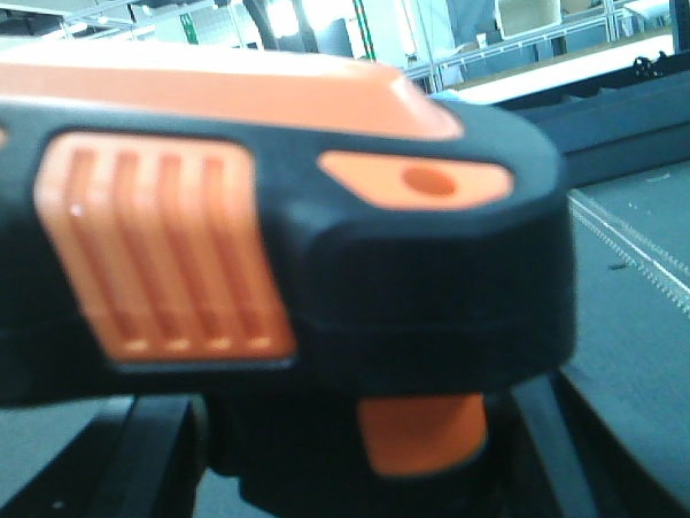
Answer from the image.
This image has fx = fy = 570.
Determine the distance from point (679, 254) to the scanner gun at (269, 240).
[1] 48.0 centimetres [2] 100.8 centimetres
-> 1
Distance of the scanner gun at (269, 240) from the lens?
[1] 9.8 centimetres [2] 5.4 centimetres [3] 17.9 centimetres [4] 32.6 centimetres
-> 2
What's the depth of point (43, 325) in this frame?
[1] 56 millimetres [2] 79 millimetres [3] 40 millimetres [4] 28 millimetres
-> 1
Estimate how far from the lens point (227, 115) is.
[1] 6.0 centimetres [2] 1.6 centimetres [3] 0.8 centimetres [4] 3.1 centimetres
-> 1
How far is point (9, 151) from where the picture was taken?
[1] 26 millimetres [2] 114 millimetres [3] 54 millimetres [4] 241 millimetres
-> 3
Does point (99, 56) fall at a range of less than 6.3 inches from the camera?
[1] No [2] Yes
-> 2
